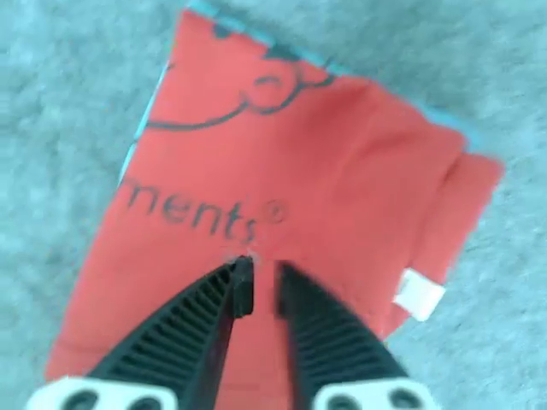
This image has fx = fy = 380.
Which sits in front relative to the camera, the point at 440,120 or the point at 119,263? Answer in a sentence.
Of the point at 440,120 and the point at 119,263, nearest the camera position is the point at 119,263.

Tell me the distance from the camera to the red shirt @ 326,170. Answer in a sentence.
Along the camera's viewing axis, the red shirt @ 326,170 is 189 mm out.

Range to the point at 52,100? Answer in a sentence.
From the viewpoint of this photo, the point at 52,100 is 187 mm away.

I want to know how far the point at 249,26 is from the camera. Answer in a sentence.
From the look of it, the point at 249,26 is 193 mm from the camera.

